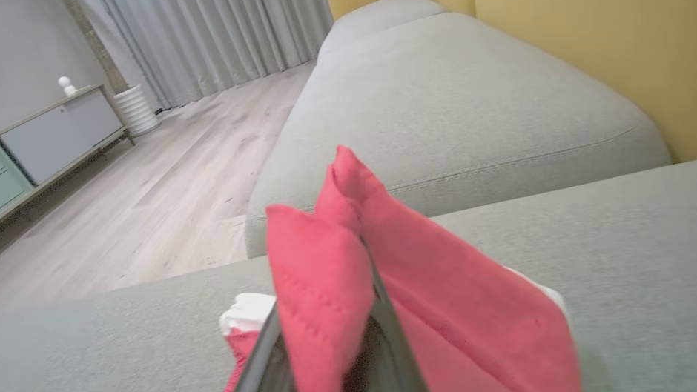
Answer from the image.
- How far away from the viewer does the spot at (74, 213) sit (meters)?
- approximately 1.859 m
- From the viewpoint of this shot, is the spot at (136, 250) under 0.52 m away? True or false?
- false
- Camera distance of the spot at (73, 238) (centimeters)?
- approximately 155.7 cm
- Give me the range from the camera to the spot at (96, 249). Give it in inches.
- approximately 54.5 in
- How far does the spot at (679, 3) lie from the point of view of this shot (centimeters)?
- approximately 41.3 cm
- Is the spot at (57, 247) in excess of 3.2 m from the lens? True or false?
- false
